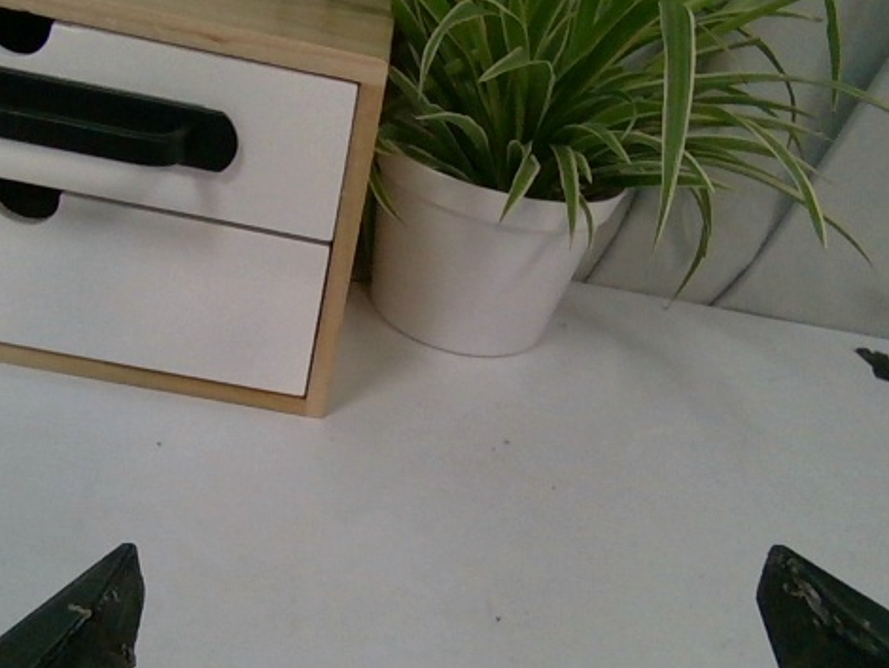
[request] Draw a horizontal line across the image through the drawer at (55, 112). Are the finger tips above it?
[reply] no
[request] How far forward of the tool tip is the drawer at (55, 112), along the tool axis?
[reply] 0.277 meters
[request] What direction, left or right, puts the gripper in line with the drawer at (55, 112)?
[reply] left
